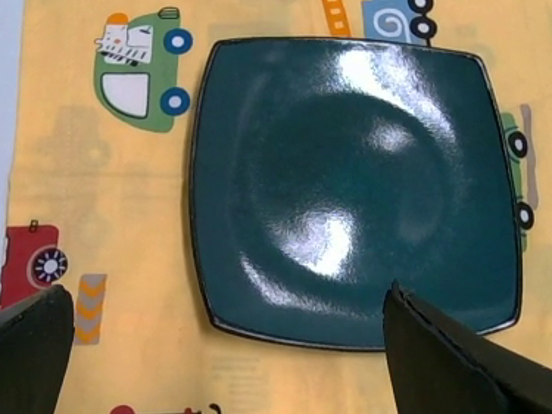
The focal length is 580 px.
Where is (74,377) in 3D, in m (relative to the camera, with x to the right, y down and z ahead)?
(-0.105, 0.089, 0.291)

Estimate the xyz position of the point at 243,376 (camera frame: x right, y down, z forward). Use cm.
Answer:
(-1.7, 9.0, 30.2)

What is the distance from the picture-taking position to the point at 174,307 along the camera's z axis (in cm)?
30.9

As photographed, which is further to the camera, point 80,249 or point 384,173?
point 384,173

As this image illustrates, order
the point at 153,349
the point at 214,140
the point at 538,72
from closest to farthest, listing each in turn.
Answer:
the point at 153,349
the point at 214,140
the point at 538,72

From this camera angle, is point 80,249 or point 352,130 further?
point 352,130

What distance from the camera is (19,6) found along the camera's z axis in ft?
1.184

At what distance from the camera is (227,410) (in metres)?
0.296

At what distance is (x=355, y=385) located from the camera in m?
0.307

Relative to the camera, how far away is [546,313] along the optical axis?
33.8 centimetres

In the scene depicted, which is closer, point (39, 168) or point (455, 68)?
point (39, 168)

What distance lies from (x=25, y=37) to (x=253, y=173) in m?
0.169

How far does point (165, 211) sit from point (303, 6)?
16.7cm

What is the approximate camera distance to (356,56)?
353mm

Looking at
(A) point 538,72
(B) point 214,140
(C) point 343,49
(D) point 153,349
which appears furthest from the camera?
(A) point 538,72

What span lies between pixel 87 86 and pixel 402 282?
0.218 meters

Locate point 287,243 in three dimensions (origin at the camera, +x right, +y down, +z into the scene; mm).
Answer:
(6, 20, 313)

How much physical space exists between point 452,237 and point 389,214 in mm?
38

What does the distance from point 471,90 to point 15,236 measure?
0.279 meters

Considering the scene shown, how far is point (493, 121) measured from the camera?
353 mm

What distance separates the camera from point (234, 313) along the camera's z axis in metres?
0.295

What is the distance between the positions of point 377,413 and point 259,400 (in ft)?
0.208

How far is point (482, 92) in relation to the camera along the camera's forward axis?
1.170ft
